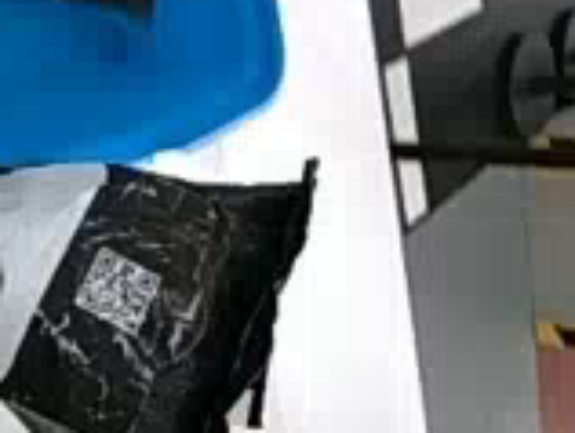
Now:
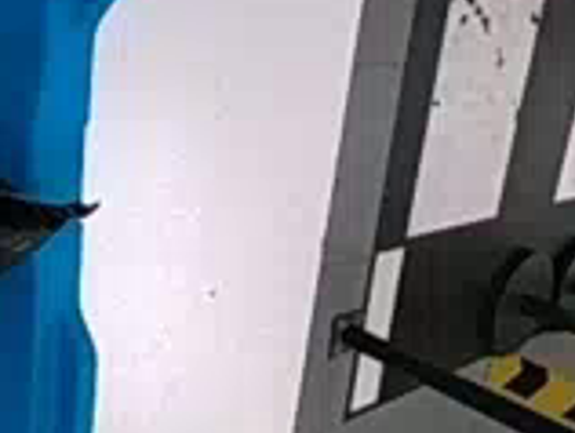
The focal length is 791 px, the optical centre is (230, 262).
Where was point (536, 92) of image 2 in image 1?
out of view
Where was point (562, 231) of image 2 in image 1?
[548, 6]
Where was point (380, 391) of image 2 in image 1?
[427, 198]
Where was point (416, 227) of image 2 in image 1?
[411, 33]
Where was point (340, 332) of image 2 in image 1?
hidden
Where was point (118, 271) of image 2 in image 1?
out of view
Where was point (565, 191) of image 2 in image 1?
out of view
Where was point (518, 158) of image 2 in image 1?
out of view
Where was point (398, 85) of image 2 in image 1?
out of view
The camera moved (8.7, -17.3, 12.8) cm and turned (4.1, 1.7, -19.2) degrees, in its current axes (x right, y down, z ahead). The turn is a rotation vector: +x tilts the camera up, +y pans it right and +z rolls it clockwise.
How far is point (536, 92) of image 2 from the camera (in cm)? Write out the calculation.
Match in image 1: out of view, so can't triangulate
Depth by eye ≈ 201.6 cm
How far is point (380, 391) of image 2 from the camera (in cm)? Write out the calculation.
Match in image 1: (427, 198)
Lens distortion: small
Without the rotation = (427, 198) rotated by (-4.1, -1.7, 19.2) degrees = (403, 318)
Disparity in y = 318 - 391 = -73 px
Pixels from centre = 318 - 262 = 56 px
Depth = (focal length × move down - pixels from centre × move ahead) / disparity = (791 × (-17.3) - 56 × 12.8) / (-73) = (-13684.3 - 716.8) / (-73) = -14401.1 / (-73) = 197.3 cm
